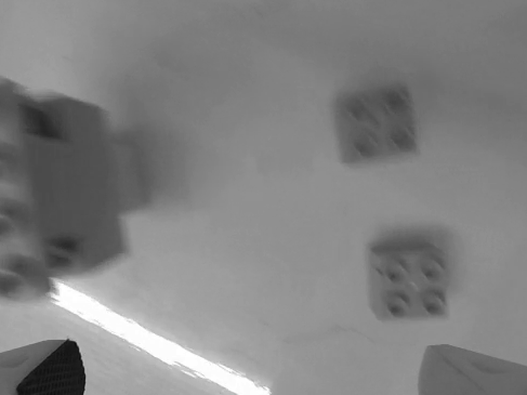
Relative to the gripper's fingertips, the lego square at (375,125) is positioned 56 mm to the right, 21 mm up and 116 mm forward.
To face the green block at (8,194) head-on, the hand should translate 66 mm to the left and 24 mm up.
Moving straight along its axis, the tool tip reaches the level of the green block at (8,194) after 37 mm.
